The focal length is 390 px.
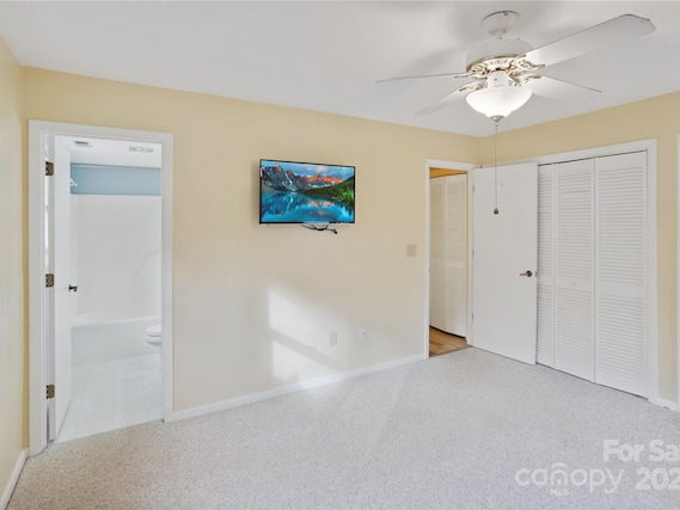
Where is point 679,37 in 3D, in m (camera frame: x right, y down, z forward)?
(1.77, -1.14, 2.02)

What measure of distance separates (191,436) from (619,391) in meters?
3.37

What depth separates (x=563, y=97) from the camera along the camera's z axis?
2080 millimetres

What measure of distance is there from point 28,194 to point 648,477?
3.92 metres

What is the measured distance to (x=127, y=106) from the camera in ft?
8.56

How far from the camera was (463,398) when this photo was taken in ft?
10.2

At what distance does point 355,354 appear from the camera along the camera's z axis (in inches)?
142

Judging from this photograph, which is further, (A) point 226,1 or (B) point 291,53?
(B) point 291,53

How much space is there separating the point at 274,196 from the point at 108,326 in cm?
255

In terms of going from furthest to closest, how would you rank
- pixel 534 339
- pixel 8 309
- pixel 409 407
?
pixel 534 339 → pixel 409 407 → pixel 8 309

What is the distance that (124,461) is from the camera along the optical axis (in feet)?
7.61

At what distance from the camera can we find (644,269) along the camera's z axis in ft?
10.0

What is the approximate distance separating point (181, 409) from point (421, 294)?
2409mm

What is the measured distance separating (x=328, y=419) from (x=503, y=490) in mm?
1220

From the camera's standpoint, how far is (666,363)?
9.63 feet

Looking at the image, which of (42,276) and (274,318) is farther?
(274,318)

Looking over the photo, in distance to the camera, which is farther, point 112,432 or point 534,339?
point 534,339

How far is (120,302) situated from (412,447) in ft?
12.7

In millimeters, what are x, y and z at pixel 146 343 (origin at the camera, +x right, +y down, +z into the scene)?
(-2132, 975, 4317)

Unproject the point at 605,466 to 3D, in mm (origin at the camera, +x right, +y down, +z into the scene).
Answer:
(1520, 1211, 2214)

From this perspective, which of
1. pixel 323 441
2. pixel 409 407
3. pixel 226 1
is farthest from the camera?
pixel 409 407

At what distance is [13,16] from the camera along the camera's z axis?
1.82m

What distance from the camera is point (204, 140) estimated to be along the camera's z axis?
285cm
